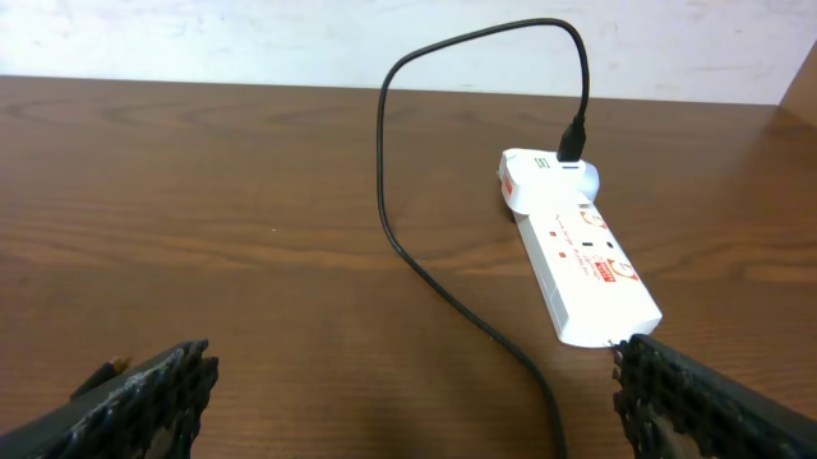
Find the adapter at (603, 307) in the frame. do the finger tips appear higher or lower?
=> Lower
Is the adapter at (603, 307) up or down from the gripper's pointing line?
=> Down
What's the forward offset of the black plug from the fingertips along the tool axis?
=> 9.2 inches
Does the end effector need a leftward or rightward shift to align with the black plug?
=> Right
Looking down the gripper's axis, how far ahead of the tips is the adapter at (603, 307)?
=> 5.0 inches
